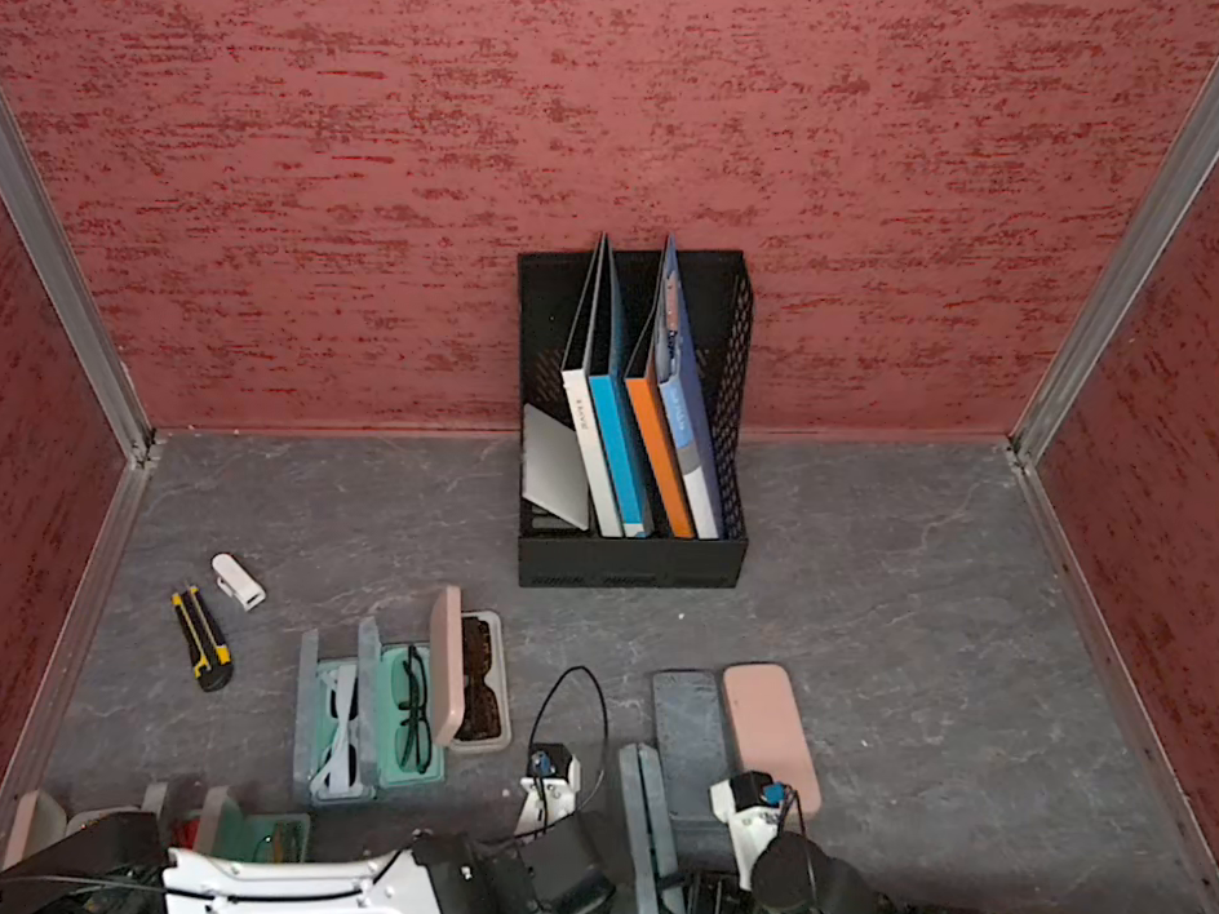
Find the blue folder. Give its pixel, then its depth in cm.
(699, 469), 94.5 cm
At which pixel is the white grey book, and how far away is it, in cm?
(606, 509), 100.0 cm
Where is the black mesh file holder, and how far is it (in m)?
(548, 557), 1.041 m
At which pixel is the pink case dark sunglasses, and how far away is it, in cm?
(469, 659), 100.8 cm
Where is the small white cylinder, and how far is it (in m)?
(231, 578), 1.052 m
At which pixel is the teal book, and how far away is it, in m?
(633, 483), 0.971 m
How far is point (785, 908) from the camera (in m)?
0.633
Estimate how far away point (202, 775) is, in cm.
93.7
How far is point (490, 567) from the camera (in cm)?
109.8
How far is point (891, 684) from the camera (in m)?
1.007
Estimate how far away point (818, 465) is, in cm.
121.1
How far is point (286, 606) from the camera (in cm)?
106.3
